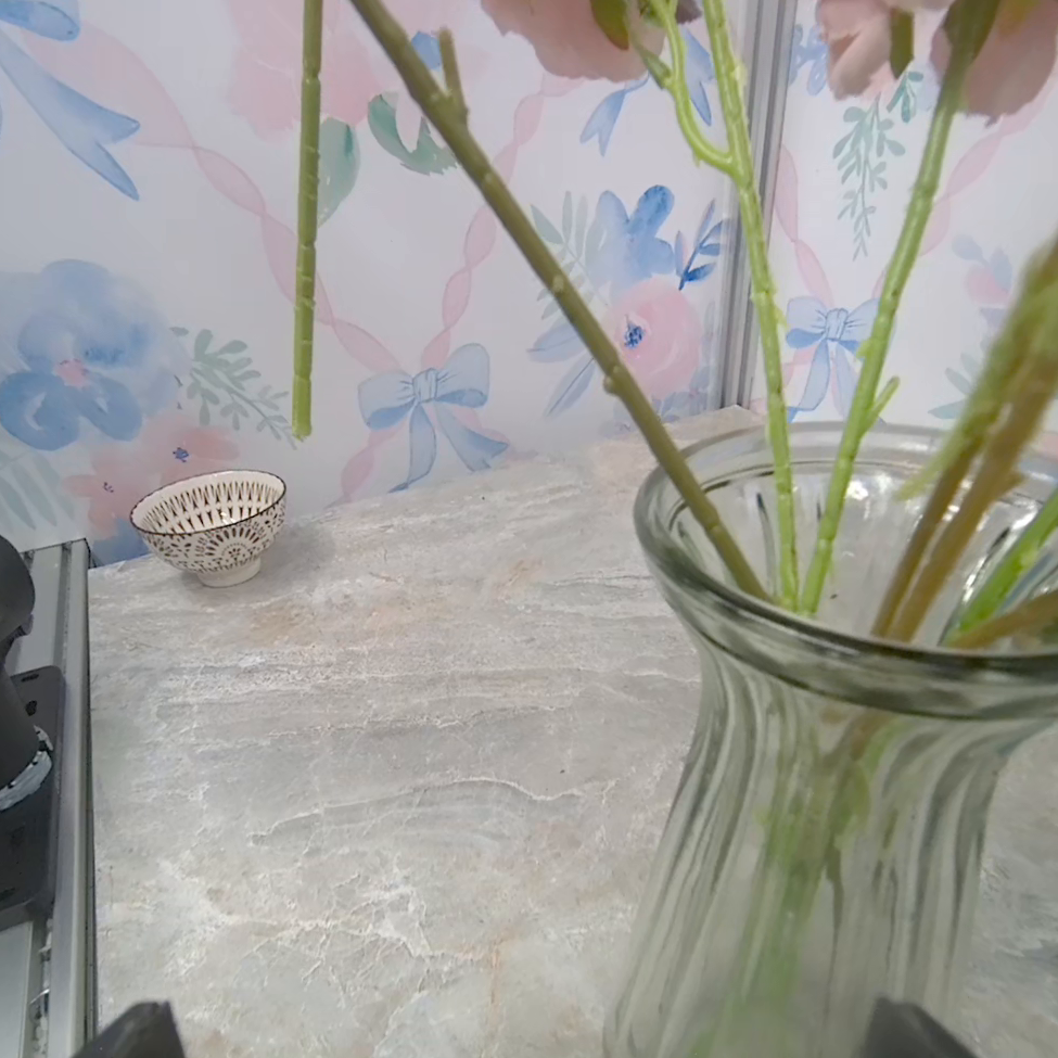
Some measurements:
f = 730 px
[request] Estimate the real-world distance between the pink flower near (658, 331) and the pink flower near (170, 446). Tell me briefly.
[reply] 52.8 cm or so.
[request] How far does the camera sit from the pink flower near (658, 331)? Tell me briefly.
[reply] The depth is 83.5 cm.
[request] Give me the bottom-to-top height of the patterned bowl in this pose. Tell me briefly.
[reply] Its top is 6.2 cm up.
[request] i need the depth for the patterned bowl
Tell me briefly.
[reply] Roughly 51.8 cm from the viewpoint.
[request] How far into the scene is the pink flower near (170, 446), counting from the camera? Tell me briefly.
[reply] Looks like 65.5 cm.
